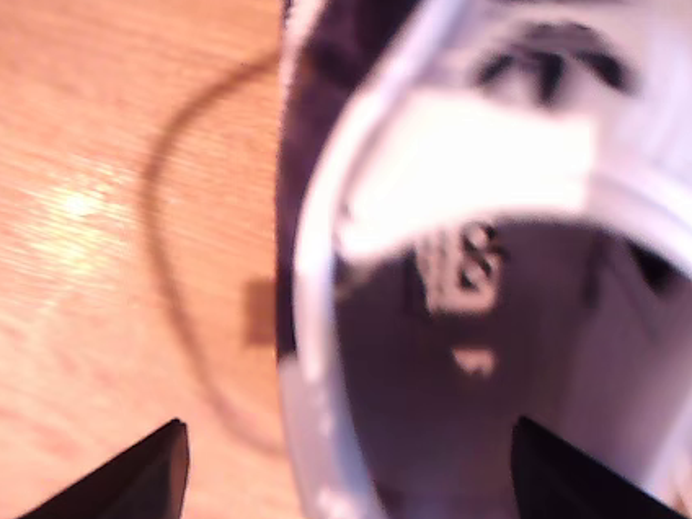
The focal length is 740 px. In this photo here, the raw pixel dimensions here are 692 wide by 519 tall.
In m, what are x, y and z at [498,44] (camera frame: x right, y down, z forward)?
(0.021, -0.030, 0.106)

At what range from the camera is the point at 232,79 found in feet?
0.620

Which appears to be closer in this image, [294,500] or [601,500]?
[601,500]

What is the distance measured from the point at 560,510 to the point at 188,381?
122 millimetres

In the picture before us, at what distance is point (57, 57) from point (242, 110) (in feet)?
0.156

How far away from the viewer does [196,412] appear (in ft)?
0.677

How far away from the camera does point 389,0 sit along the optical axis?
10.8cm

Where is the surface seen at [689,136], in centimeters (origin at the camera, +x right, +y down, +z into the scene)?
(4.8, -1.7, 10.5)

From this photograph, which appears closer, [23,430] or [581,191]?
[581,191]

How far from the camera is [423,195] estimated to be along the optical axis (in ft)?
0.360

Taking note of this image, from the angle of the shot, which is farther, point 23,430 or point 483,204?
point 23,430

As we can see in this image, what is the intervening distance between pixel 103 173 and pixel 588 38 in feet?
0.431

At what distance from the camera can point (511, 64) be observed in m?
0.106

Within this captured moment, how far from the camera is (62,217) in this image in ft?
0.644

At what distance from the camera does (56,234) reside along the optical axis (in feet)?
0.646

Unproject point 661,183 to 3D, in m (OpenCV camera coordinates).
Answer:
(0.044, -0.011, 0.104)

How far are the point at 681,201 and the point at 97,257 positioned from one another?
14.7 cm

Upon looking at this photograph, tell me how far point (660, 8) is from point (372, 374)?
116mm

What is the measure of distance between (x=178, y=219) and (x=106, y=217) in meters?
0.019

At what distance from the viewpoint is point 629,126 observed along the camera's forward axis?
10.4cm

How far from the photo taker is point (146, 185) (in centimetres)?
19.4
